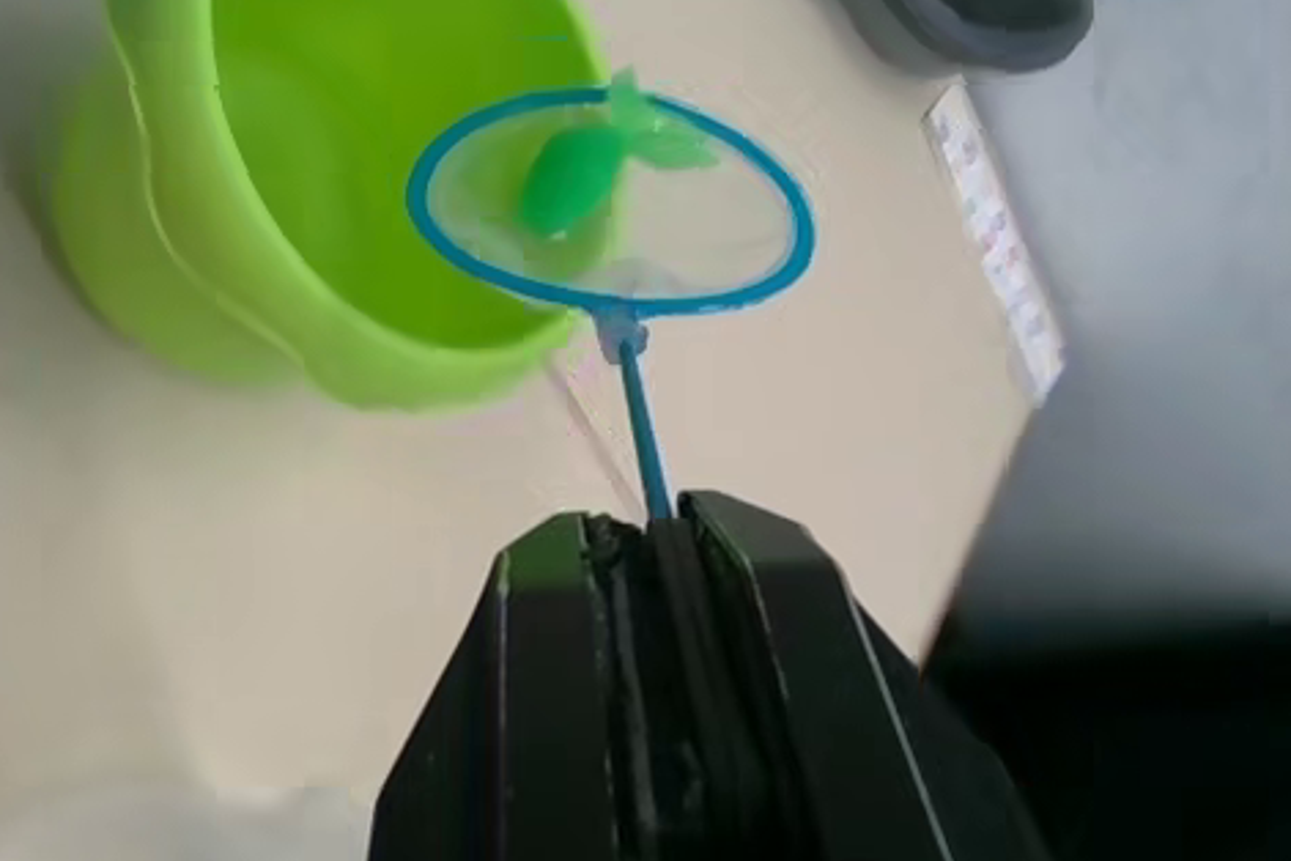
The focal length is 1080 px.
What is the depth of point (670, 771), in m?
0.06
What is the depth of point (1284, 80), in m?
0.55
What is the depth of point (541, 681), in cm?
6.6
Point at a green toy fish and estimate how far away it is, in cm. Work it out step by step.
Position in the image: (576, 171)
Endpoints: (523, 184), (672, 116)
Apparent span = sqrt((672 - 523)^2 + (184 - 116)^2) = 164 px
Actual span: about 3.3 cm
Depth = focal length * actual span / apparent span = 1080 * 3.3 / 164 = 21.7 cm
